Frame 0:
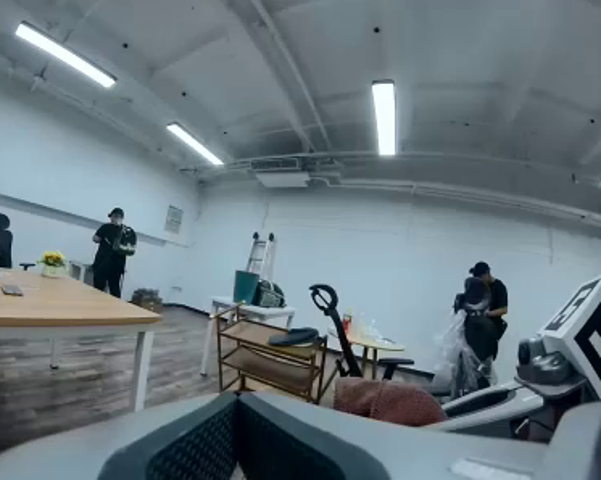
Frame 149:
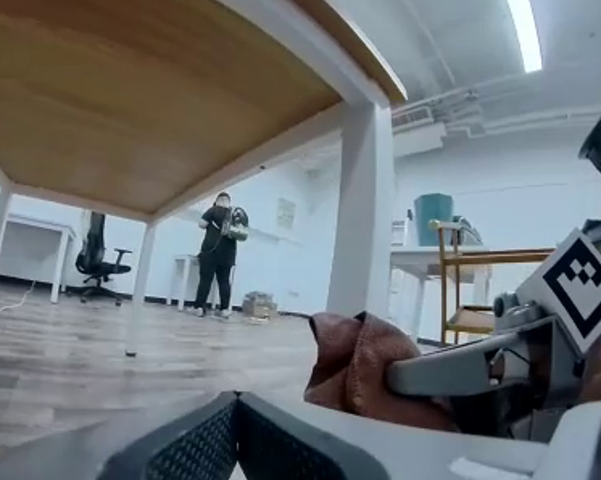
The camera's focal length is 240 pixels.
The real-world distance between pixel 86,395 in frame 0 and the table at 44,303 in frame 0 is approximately 0.99 m.
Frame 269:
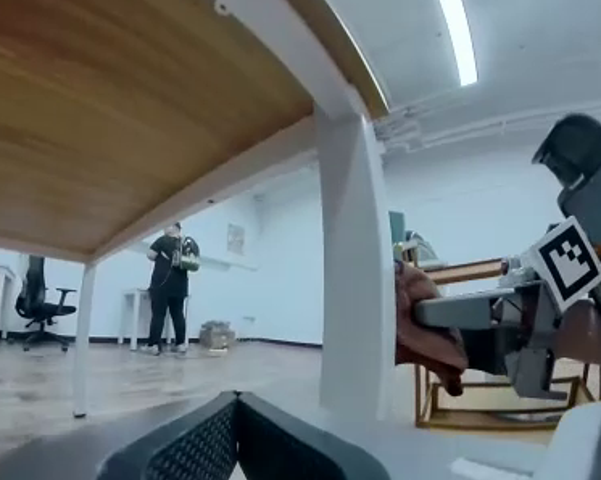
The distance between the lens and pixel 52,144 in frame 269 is 0.24 m.
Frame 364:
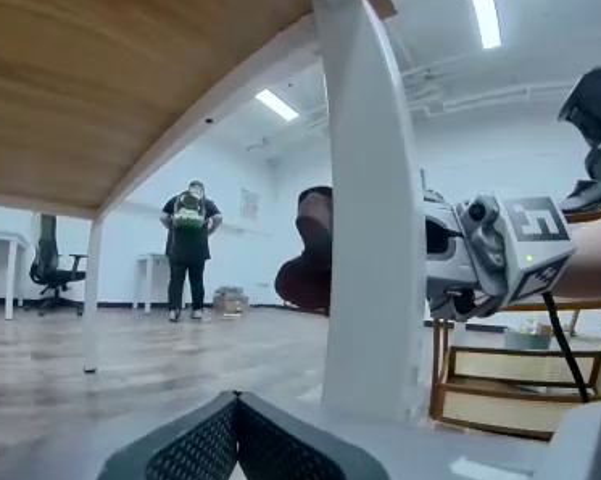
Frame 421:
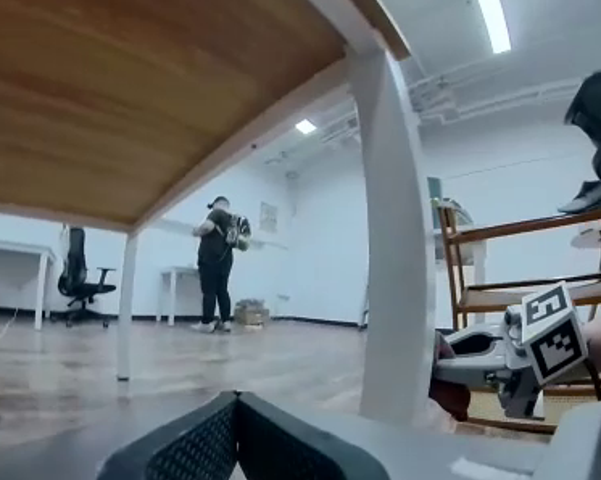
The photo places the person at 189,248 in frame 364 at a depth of 2.47 m.
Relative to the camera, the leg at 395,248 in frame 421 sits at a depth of 0.22 m.
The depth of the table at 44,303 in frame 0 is 0.54 m.
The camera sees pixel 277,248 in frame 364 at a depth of 4.69 m.
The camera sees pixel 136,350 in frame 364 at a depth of 1.06 m.
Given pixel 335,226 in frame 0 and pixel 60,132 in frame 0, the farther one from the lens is pixel 335,226 in frame 0.
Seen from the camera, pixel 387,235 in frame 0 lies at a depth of 4.06 m.
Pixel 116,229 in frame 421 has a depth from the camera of 0.89 m.
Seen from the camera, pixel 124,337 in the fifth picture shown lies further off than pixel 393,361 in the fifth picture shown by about 0.64 m.
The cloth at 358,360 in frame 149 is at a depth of 0.18 m.
